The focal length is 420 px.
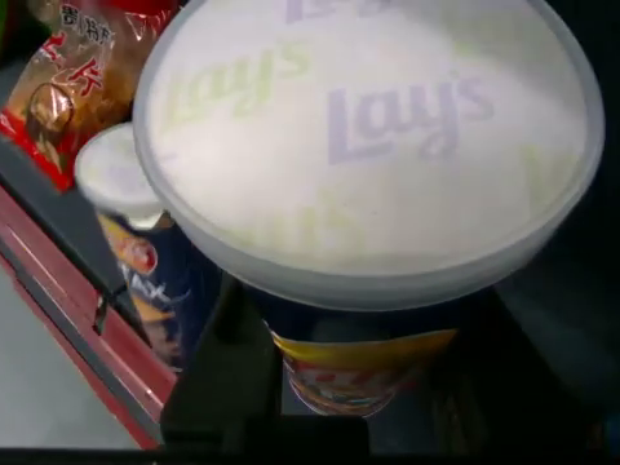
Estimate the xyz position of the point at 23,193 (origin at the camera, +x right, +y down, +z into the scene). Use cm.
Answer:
(-31.9, -4.4, 47.9)

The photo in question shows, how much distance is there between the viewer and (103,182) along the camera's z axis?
0.206 meters

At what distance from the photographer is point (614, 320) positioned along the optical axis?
393mm

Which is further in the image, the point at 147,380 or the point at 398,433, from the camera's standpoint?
the point at 147,380

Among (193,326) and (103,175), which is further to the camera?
(193,326)

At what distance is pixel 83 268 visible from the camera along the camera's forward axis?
0.422 m

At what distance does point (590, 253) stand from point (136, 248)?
371 millimetres

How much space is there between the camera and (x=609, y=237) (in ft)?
1.170

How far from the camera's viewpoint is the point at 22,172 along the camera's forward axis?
50.1 centimetres

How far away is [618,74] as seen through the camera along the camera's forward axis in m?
0.290

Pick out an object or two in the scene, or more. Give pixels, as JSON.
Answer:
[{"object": "lid", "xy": [367, 142]}]

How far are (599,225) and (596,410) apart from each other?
0.161m

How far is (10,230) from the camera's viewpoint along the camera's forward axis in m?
0.464

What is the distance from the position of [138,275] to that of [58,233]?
264 mm

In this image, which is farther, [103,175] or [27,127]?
[27,127]

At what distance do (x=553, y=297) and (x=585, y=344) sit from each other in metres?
0.050

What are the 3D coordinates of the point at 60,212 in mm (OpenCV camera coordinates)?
(-270, -21, 465)

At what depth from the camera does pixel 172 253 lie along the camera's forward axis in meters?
0.229
